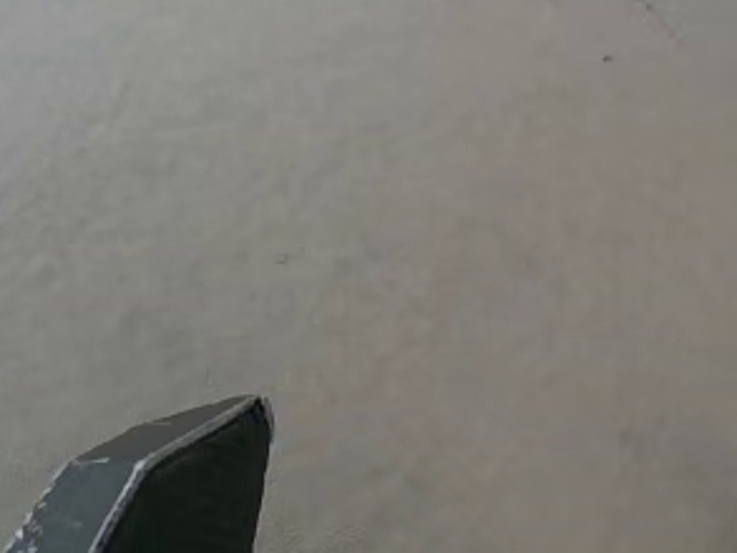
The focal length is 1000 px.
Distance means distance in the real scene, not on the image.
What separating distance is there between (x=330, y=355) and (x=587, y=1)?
11.7 centimetres

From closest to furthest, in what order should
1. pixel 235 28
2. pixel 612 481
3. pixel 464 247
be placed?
pixel 612 481, pixel 464 247, pixel 235 28

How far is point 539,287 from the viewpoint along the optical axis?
165mm

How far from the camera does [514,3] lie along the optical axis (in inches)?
8.80

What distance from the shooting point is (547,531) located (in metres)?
0.134

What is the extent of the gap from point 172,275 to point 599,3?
0.120 m

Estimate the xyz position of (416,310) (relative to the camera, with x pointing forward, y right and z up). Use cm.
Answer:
(16.1, 0.8, -0.6)

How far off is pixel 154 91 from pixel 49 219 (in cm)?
3.7

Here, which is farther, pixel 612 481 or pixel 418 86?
pixel 418 86

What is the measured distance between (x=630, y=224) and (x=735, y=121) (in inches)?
1.67

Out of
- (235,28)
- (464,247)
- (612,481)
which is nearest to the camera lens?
(612,481)

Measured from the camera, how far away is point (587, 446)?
14.4 centimetres

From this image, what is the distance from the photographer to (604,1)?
0.743 feet

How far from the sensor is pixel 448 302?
0.162 metres

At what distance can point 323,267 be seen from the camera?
0.167m

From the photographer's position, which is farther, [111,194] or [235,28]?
[235,28]

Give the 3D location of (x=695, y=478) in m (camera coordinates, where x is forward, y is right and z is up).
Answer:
(0.140, 0.048, -0.030)

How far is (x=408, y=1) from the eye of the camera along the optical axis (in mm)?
222

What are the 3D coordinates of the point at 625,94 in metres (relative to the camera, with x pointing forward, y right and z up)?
(0.203, 0.053, 0.038)

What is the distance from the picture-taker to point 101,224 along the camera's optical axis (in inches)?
6.77

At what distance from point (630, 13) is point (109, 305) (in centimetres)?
13.3

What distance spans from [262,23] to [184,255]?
0.066 meters
